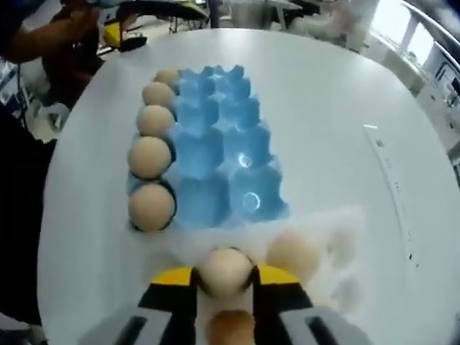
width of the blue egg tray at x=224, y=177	0.099 m.
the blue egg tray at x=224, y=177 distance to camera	0.154 m.
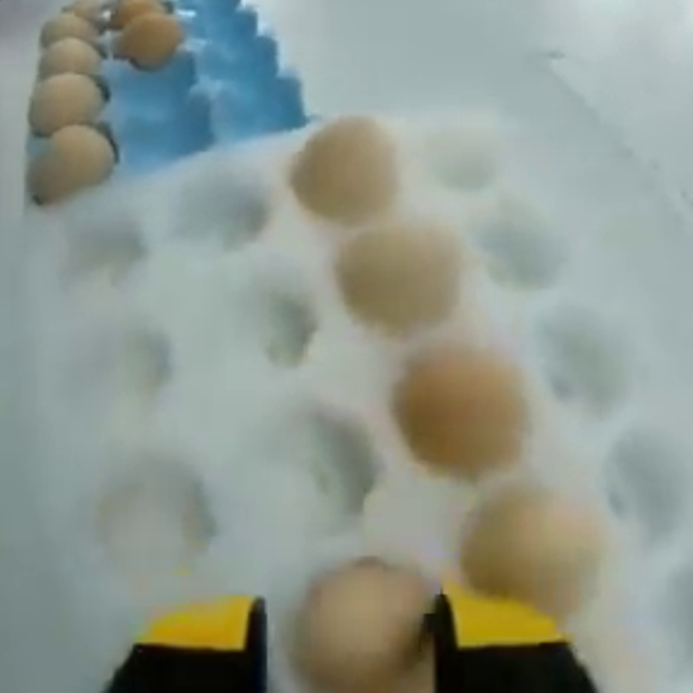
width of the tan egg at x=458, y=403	0.039 m.
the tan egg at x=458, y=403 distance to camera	0.146 m.
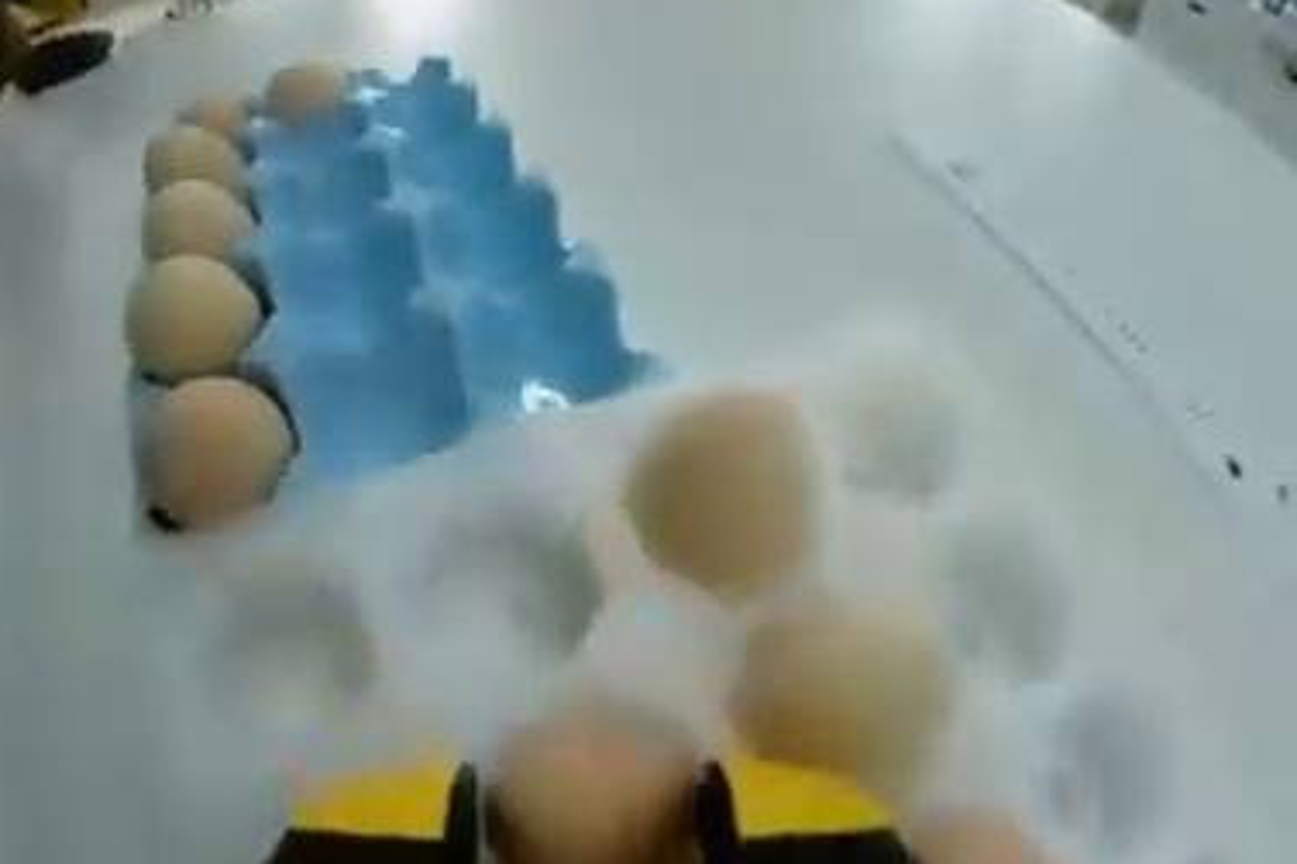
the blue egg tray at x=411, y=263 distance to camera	0.214 m.
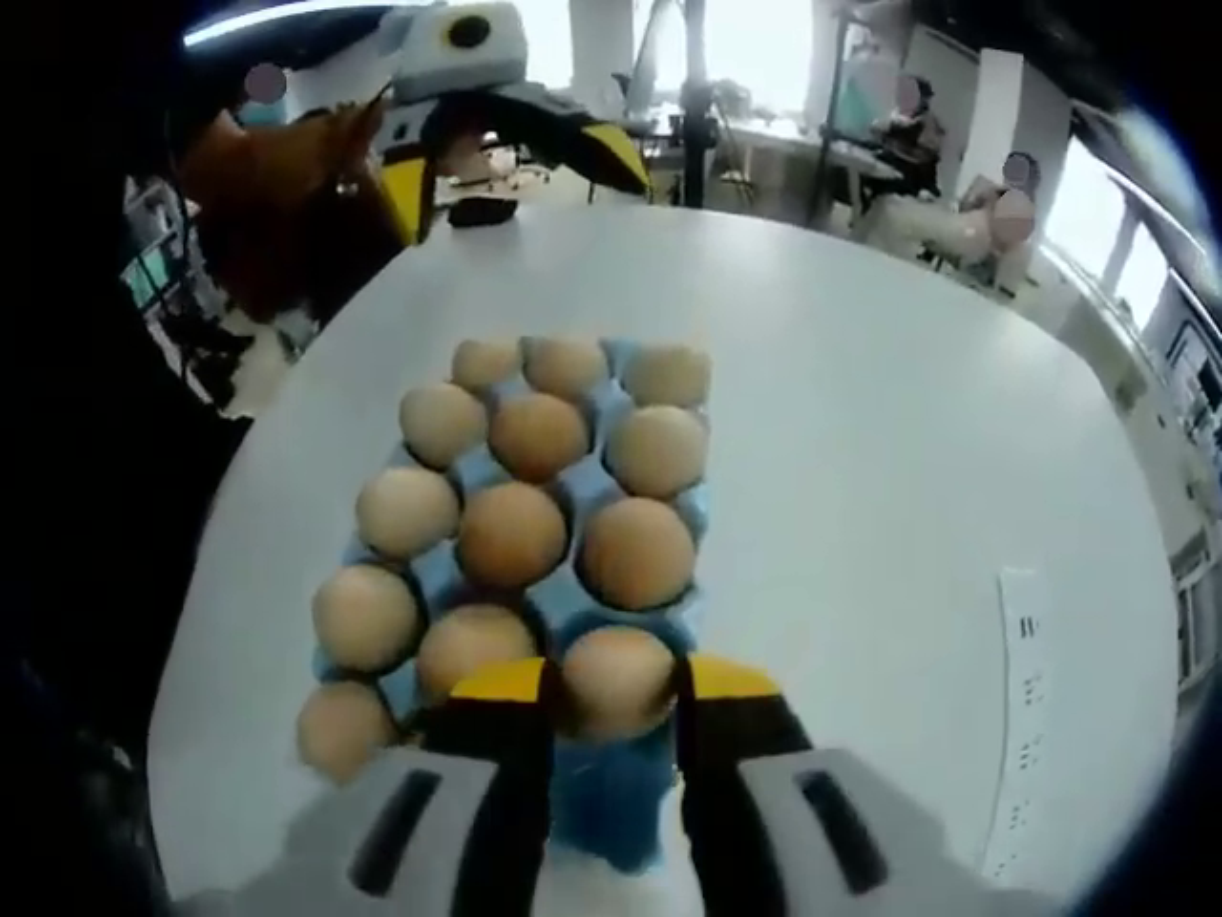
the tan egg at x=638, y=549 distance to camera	0.128 m.
